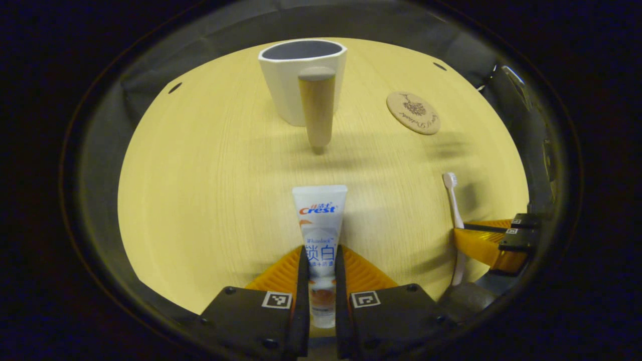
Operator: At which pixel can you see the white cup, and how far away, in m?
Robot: column 288, row 75, 0.10 m
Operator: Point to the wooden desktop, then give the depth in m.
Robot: column 200, row 165, 0.17 m
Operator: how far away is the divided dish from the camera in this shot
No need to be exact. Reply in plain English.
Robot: I don't see a divided dish.
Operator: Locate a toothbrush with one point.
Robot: column 451, row 181
